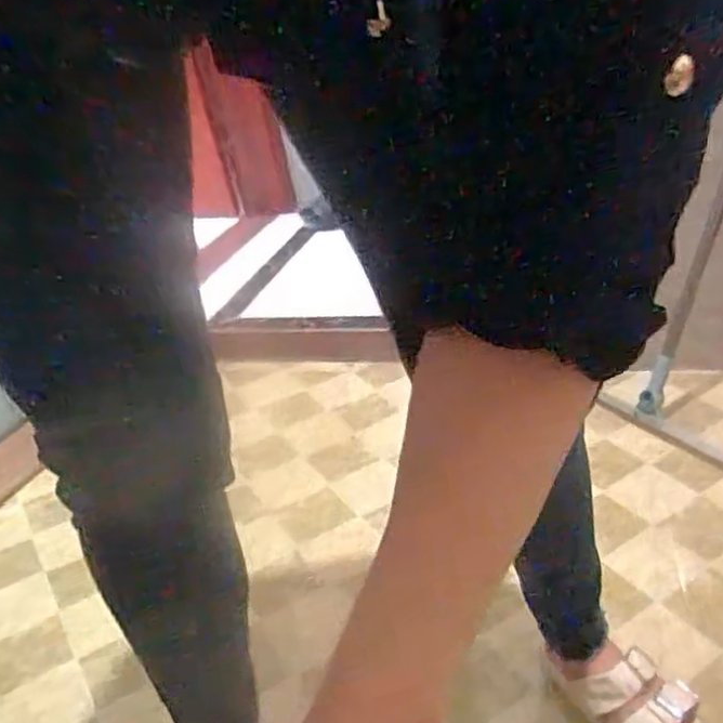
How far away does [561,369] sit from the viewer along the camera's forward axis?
0.910 feet

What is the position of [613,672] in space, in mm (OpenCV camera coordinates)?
(266, 325, 649)

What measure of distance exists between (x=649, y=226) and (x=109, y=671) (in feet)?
2.816

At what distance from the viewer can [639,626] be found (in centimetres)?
79.6

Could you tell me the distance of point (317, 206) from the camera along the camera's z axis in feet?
8.248

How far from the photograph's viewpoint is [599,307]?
0.870 feet

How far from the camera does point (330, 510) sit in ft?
3.651

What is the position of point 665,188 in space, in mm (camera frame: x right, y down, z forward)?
(106, -58, 239)

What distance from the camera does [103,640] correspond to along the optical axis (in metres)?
0.893

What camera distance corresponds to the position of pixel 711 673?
692 millimetres

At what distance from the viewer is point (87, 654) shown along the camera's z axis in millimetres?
884

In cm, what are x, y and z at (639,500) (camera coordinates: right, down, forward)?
(42.6, 20.9, 97.8)

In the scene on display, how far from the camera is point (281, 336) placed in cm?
177.9

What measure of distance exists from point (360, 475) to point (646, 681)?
2.103 feet
